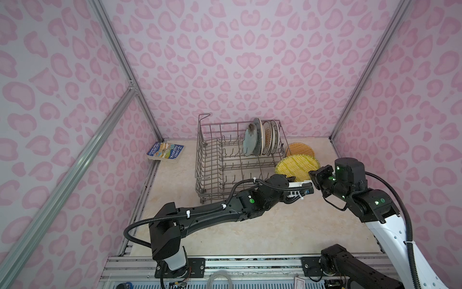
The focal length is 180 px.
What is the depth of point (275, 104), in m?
1.08
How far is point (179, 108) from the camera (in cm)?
107.7
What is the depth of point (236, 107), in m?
1.08
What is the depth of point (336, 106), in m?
1.08
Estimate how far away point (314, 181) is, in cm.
62.2
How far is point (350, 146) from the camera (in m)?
1.10
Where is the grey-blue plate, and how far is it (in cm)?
(257, 121), 95.7 cm
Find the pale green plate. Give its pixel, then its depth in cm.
(250, 137), 107.9 cm
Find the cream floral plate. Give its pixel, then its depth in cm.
(274, 124), 97.8 cm
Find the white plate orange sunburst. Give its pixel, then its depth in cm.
(268, 135), 96.6 cm
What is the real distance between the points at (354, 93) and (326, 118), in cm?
20.7
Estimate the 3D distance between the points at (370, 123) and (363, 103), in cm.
12.2
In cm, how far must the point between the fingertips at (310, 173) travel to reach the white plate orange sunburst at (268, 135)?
33.7
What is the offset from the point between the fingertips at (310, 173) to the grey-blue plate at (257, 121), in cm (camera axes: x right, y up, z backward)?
-17.6, 24.9, -25.6
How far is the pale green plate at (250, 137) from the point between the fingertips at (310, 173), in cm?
46.4
